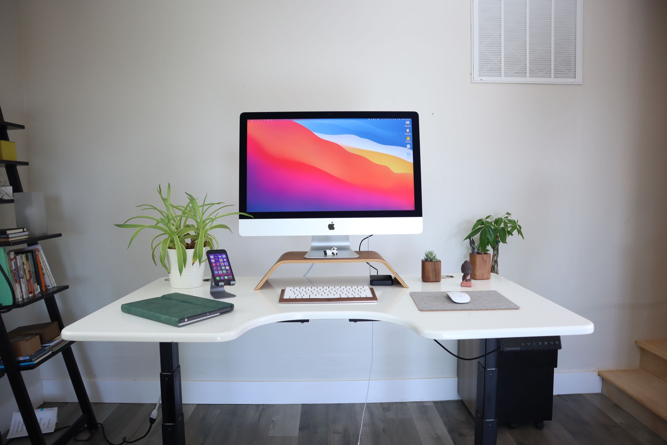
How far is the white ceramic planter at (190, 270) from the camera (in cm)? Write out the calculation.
Opposite edges: (187, 249), (187, 288)
Actual span ≈ 16.1 cm
Span in pixels = 288 - 249 = 39 px
Focal length ≈ 390 px
Depth = focal length × actual span / span in pixels = 390 × 16.1 / 39 = 161.0 cm
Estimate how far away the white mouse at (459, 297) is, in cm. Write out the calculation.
Opposite edges: (448, 296), (469, 296)
Actual span ≈ 7.2 cm
Span in pixels = 469 - 448 = 21 px
Depth = focal length × actual span / span in pixels = 390 × 7.2 / 21 = 133.7 cm
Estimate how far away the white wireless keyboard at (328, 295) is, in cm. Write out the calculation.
Opposite edges: (279, 294), (376, 294)
Actual span ≈ 34.6 cm
Span in pixels = 376 - 279 = 97 px
Depth = focal length × actual span / span in pixels = 390 × 34.6 / 97 = 139.1 cm
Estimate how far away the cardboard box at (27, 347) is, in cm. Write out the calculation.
Opposite edges: (12, 348), (40, 342)
Actual span ≈ 12.5 cm
Span in pixels = √((40 - 12)² + (348 - 342)²) = 29 px
Depth = focal length × actual span / span in pixels = 390 × 12.5 / 29 = 168.1 cm
